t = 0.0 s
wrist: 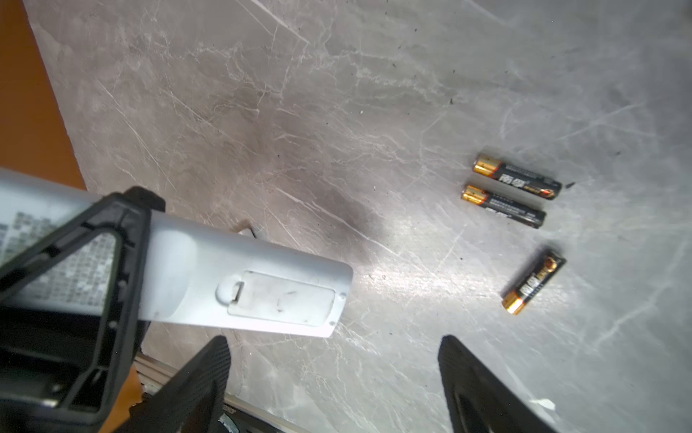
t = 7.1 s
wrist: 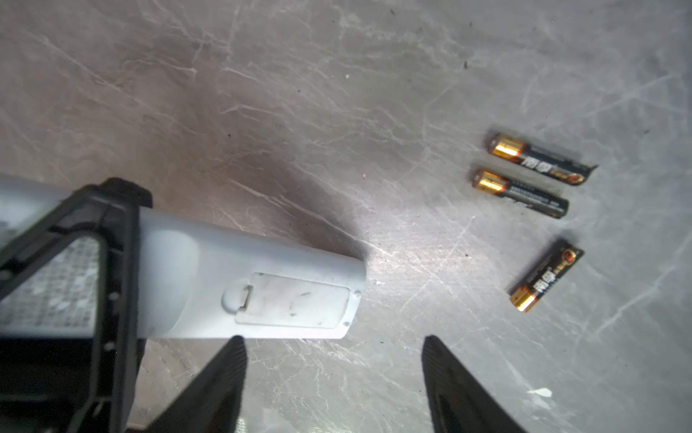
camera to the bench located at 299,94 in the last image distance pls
5.6 inches.
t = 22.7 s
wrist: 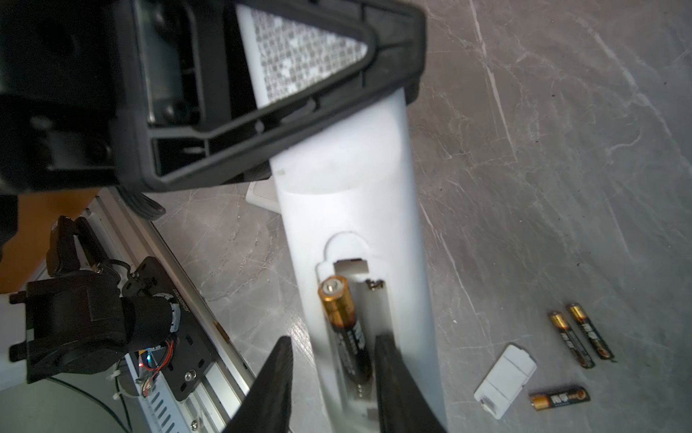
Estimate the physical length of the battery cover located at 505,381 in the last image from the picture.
2.5 inches.
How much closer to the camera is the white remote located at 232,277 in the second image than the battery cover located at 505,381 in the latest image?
4.6 inches.
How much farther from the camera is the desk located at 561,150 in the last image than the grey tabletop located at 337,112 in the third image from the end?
3.3 inches.
